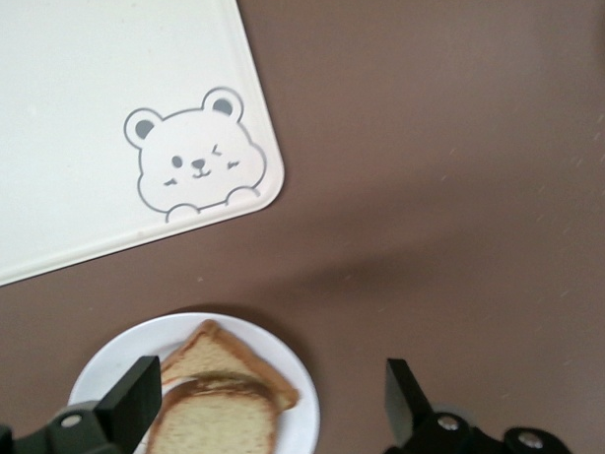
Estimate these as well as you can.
Q: Checking: how far is the plate at (305,406) from my camera right now?
A: Roughly 0.358 meters.
Q: Checking: how far is point (541,227) from my camera right now?
A: Roughly 0.395 meters.
Q: Checking: how far is point (5,204) from my camera right now?
A: Roughly 0.324 meters.
Q: Checking: how far is point (19,86) from my camera right now?
A: Roughly 0.311 meters.
Q: Checking: how far is point (58,204) from my camera right now?
A: Roughly 0.329 meters.
Q: Checking: how far is point (426,140) from my camera right now?
A: Roughly 0.365 meters.
Q: Measure how far the plate at (305,406) and point (506,409) are from each other.
A: Roughly 0.239 meters.
